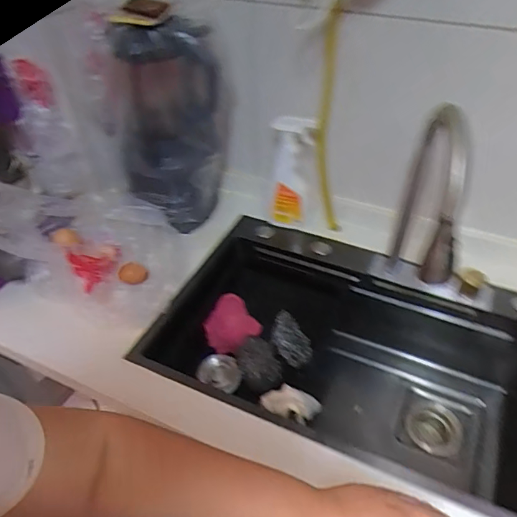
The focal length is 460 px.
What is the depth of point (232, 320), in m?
0.936
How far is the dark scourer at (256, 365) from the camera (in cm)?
88.8
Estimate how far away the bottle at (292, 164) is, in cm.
98.1
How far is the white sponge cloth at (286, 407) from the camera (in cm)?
77.9
